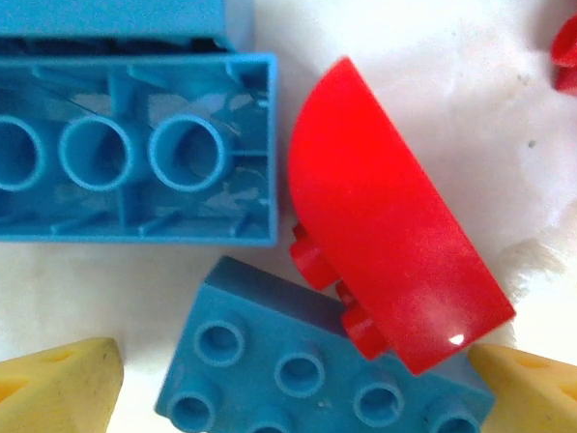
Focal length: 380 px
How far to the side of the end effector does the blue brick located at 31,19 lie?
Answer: Left by 3.8 cm.
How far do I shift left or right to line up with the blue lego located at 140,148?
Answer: Left by 2.8 cm.
